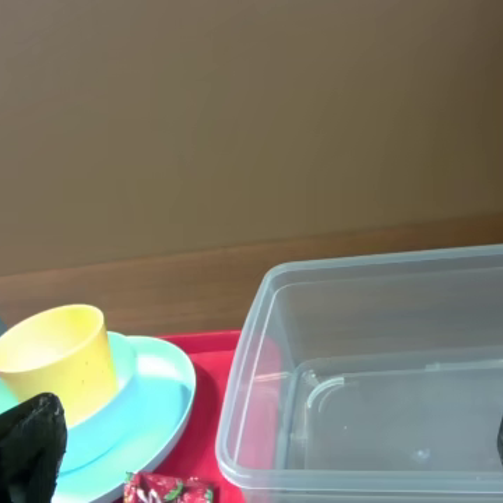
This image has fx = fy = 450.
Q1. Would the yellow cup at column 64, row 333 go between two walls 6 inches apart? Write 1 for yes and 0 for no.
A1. 1

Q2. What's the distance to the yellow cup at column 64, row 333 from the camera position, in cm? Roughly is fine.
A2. The depth is 33 centimeters.

